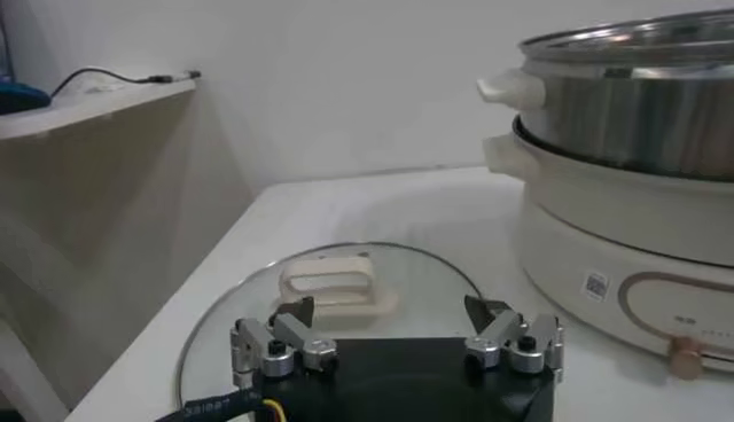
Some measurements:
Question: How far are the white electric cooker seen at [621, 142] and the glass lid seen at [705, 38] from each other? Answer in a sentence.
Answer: The estimated distance from the glass lid seen at [705, 38] to the white electric cooker seen at [621, 142] is 248 millimetres.

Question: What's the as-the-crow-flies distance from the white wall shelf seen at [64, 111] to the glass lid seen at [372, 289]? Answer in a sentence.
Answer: The straight-line distance between the white wall shelf seen at [64, 111] and the glass lid seen at [372, 289] is 423 millimetres.

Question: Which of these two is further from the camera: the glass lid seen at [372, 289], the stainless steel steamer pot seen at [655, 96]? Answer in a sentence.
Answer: For the glass lid seen at [372, 289] versus the stainless steel steamer pot seen at [655, 96], the deeper object is the glass lid.

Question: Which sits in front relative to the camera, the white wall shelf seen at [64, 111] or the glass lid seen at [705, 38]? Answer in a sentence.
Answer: The white wall shelf seen at [64, 111] and the glass lid seen at [705, 38] differ in depth, and the closer of them is the glass lid.

